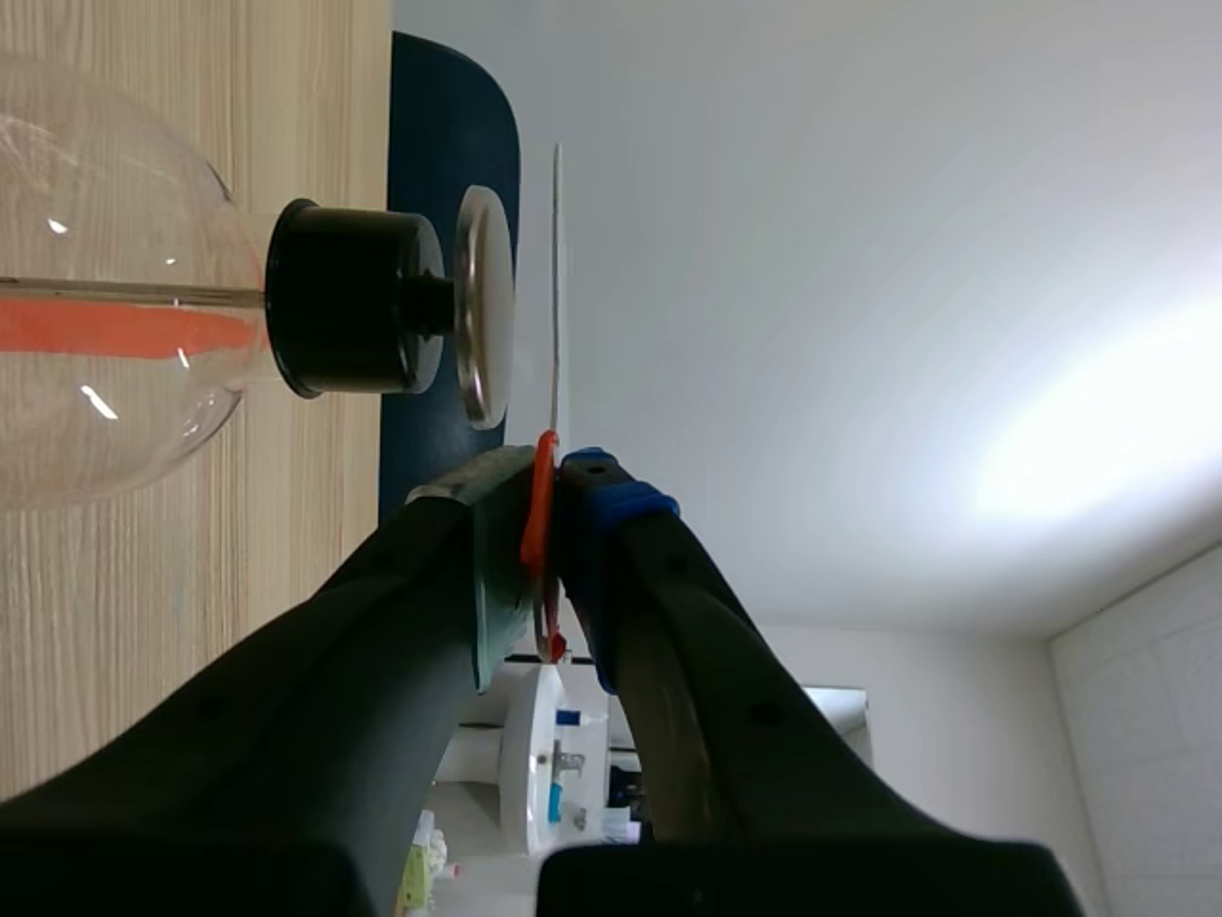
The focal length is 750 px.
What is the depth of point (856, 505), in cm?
185.5
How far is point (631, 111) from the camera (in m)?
1.022
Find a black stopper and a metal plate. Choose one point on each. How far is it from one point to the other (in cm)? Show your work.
Black stopper: pixel (354, 302), depth ≈ 13.4 cm
Metal plate: pixel (484, 306), depth ≈ 13.3 cm
Difference across the image ≈ 2.4 cm
Depth difference = 13.4 - 13.3 = 0.1 cm
Distance = √(difference across the image² + depth difference²) = √(2.4² + 0.1²) = 2.4 cm
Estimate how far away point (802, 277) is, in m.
1.251
